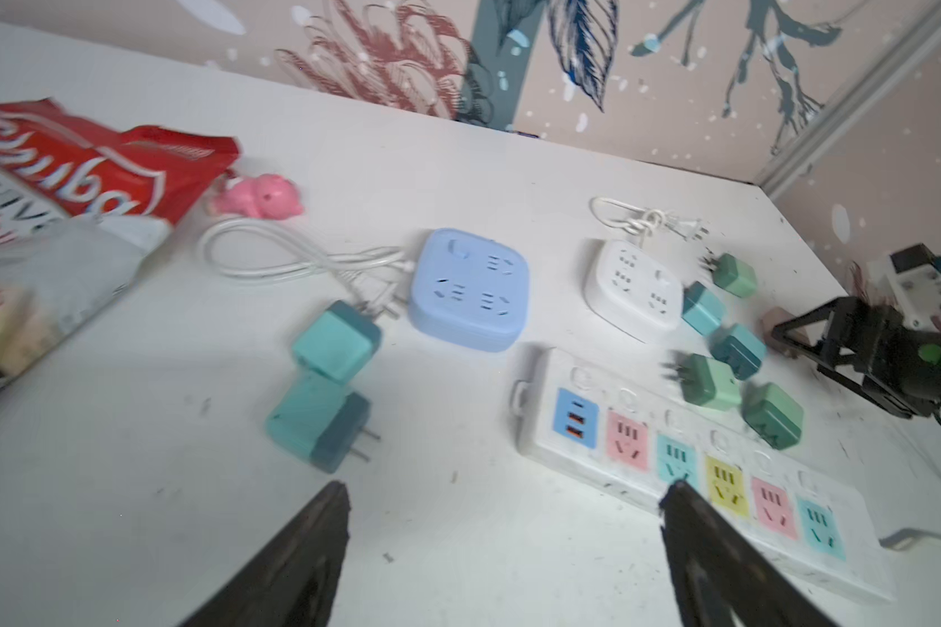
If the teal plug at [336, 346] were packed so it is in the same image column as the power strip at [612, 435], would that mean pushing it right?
yes

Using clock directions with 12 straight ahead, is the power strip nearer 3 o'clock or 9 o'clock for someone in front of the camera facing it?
9 o'clock

